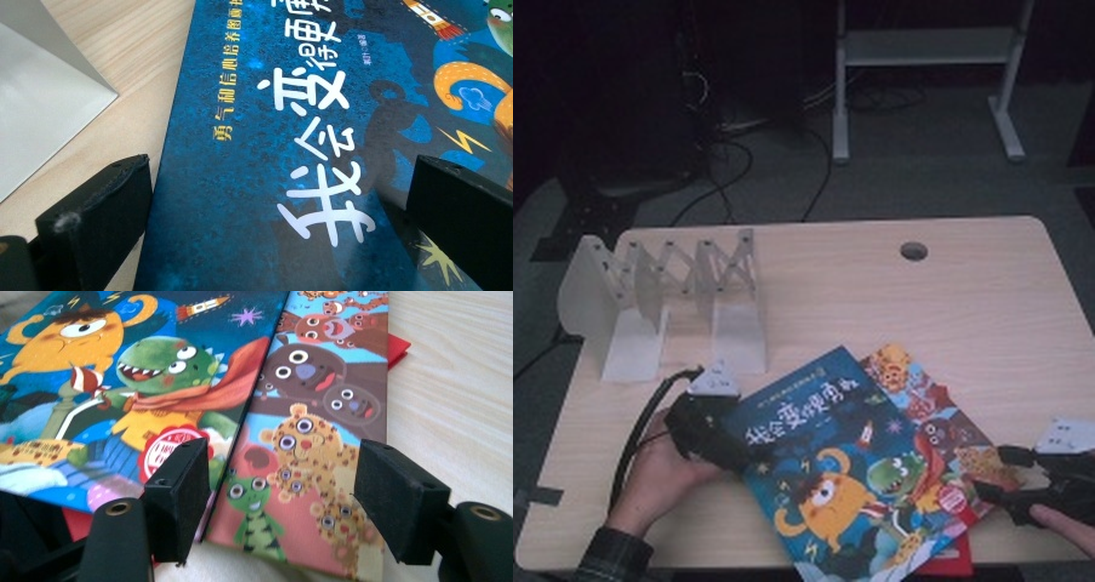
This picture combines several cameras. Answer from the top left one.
Checking: how far is the blue cover at pixel (291, 158) from my camera right now, in centimetres? Leave out the unit. 9.6
How far is pixel (362, 70) from me, looking through this camera, in centimetres? Leave out the unit. 12.5
the depth at pixel (464, 92), in centimetres? Leave out the unit. 12.2
What is the direct line distance between pixel (259, 240) and pixel (213, 251), in centimetres? Leave out the unit. 1.4
How distant is pixel (416, 30) from the blue cover at pixel (291, 158), in centimetres? Leave out the unit. 12.0
When you look at this picture and think about how far things are from the camera, which would you say is nearer, pixel (416, 30) or pixel (125, 215)? pixel (125, 215)
Check which of pixel (213, 251) and pixel (507, 97) is farther from the camera. pixel (507, 97)
